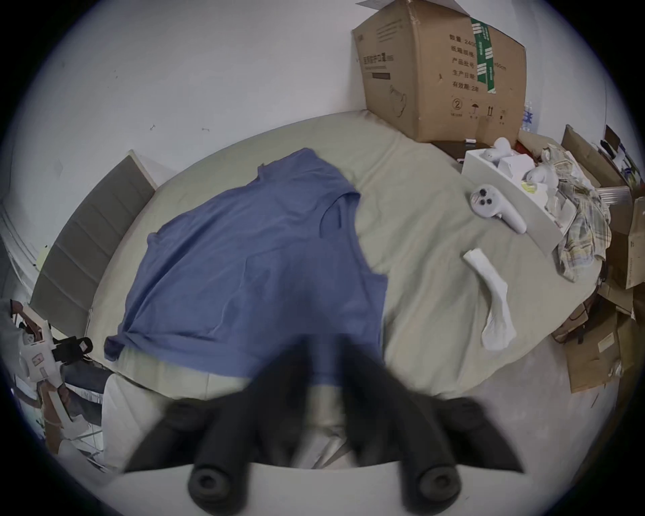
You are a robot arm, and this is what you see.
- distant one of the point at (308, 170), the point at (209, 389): The point at (308, 170).
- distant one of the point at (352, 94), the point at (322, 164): The point at (352, 94).
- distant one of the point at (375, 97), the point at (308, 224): The point at (375, 97).
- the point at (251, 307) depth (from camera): 262 millimetres.
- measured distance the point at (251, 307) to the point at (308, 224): 174 millimetres.
